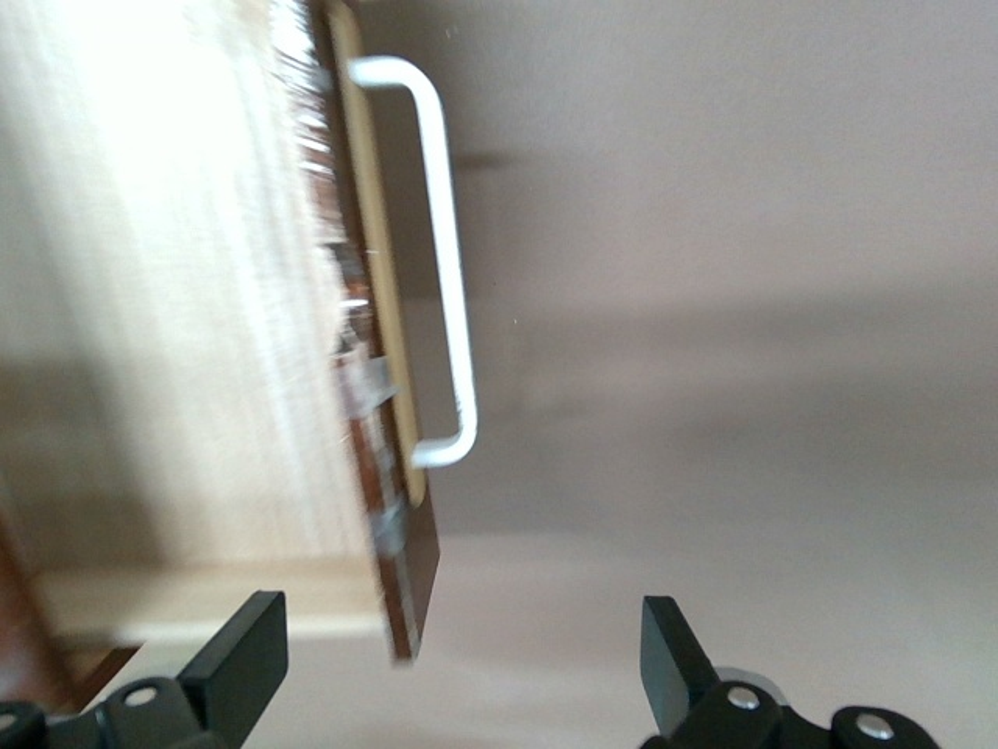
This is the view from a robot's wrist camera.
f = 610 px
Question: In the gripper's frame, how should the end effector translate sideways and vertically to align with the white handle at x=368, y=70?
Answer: 40 millimeters to the left, 172 millimeters up

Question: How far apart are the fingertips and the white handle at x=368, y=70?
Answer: 192 millimeters

